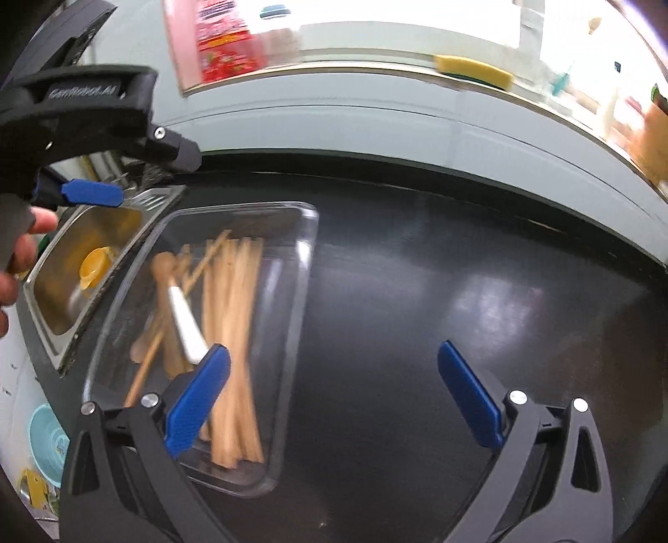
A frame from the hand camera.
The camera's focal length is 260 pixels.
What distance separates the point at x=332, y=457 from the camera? 16.0 centimeters.
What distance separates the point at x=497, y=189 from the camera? 30.0 centimeters.
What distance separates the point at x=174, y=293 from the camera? 23.5 centimeters.
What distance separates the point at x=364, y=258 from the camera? 27.9 centimeters.
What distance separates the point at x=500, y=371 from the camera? 19.0 centimeters.
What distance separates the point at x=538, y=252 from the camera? 27.5 centimeters.
